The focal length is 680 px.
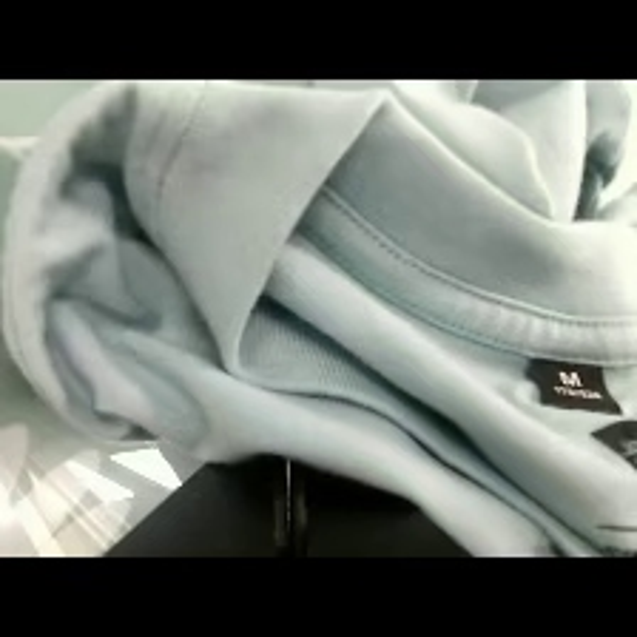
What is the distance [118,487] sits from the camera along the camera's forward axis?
175mm

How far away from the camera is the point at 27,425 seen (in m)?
0.15

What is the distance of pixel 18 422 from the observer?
15.0 cm

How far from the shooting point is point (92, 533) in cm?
17.4

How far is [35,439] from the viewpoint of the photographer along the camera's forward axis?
154mm

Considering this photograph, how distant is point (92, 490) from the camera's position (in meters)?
0.17

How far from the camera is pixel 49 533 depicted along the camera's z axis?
16.4 centimetres
